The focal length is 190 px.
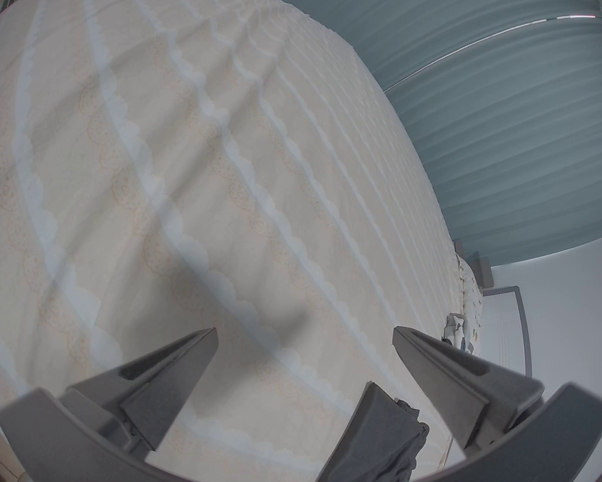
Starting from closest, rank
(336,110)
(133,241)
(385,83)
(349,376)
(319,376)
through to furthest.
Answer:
1. (133,241)
2. (319,376)
3. (349,376)
4. (336,110)
5. (385,83)

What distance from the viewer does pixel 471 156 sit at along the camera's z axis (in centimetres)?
96.8

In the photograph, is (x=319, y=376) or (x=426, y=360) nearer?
(x=426, y=360)

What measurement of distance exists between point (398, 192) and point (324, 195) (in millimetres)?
296

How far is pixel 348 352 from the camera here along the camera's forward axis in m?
0.193

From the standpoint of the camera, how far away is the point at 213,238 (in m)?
0.127

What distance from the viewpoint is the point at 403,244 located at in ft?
1.206

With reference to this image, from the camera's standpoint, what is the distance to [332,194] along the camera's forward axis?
23.3 cm

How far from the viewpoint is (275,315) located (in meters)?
0.146

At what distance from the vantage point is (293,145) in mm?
204

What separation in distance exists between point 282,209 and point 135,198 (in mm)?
117

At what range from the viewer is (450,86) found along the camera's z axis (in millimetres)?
791

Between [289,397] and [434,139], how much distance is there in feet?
5.116

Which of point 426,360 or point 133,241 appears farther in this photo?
point 133,241

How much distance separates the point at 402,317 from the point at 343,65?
0.708 meters

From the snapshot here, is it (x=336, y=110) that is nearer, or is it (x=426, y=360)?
(x=426, y=360)

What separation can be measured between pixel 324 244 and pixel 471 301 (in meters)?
1.234

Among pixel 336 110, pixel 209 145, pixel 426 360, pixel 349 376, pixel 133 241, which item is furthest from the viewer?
pixel 336 110

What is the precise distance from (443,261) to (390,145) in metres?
0.531

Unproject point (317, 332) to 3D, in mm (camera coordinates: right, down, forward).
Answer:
(15, 87, 171)

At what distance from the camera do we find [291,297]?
0.160 metres

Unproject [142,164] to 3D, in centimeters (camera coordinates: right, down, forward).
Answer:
(-10.5, -5.0, 9.8)

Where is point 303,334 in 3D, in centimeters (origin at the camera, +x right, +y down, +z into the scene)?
(0.2, 8.3, 16.0)
